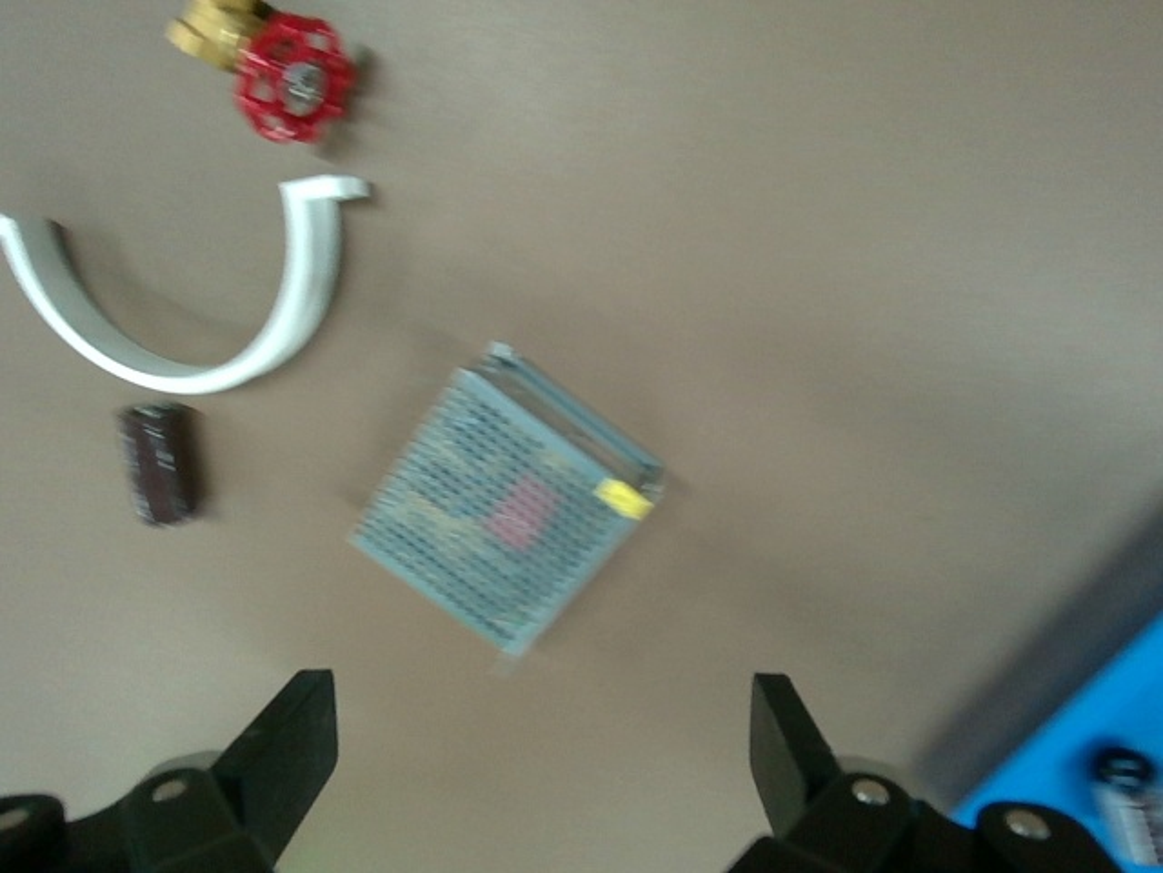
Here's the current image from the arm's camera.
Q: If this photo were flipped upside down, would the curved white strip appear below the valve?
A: no
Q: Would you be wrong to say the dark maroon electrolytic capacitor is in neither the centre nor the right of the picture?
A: no
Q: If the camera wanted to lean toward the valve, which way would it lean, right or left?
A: left
